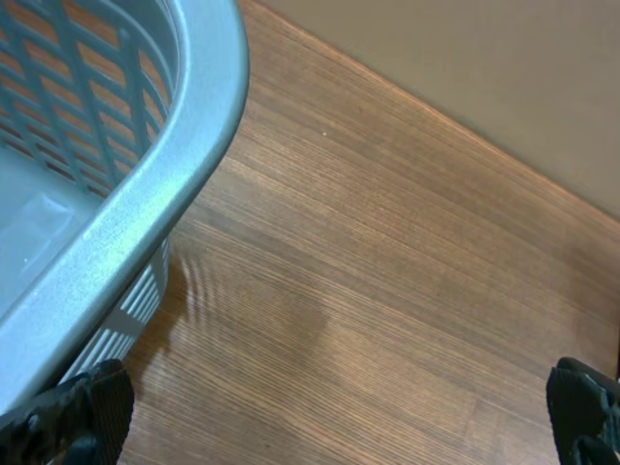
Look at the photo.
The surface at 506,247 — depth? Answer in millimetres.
446 millimetres
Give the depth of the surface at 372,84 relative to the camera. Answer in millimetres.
482 millimetres
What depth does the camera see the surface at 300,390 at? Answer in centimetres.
36.3 centimetres
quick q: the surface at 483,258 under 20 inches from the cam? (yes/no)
yes
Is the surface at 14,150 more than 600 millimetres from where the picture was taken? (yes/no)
no
